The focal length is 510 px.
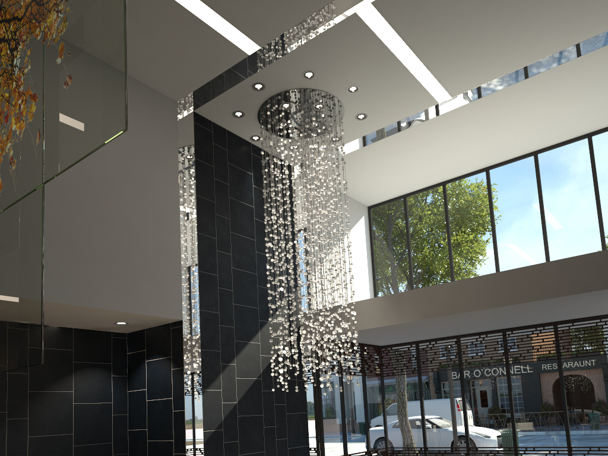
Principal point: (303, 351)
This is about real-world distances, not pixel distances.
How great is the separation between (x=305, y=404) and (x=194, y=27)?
5599mm

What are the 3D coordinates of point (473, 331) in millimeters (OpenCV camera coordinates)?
(3117, -367, 9413)

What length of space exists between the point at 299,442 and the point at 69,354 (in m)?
3.78

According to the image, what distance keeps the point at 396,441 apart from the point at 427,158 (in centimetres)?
554

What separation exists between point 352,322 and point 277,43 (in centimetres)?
424

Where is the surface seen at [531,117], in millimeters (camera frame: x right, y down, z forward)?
(3626, -3712, 8153)

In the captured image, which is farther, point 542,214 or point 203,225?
point 542,214

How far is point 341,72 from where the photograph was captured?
6803 mm

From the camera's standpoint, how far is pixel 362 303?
8595 mm

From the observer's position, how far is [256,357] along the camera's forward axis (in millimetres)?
7939

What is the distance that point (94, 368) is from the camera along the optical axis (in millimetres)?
7171

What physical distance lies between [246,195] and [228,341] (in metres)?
2.45

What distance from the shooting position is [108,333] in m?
7.42

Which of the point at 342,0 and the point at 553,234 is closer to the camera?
the point at 342,0

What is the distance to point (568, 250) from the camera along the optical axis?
348 inches

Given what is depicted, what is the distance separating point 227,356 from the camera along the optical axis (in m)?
7.44

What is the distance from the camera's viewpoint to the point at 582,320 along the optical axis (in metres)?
8.56

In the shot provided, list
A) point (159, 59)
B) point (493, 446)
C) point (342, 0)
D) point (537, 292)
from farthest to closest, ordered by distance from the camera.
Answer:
point (493, 446)
point (537, 292)
point (159, 59)
point (342, 0)

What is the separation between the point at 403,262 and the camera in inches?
424

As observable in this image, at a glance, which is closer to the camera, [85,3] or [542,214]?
[85,3]

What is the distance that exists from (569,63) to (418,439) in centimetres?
673

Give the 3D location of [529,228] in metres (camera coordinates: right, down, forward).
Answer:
(4.07, -2.22, 9.25)

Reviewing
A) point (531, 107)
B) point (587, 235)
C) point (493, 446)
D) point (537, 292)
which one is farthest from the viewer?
point (493, 446)
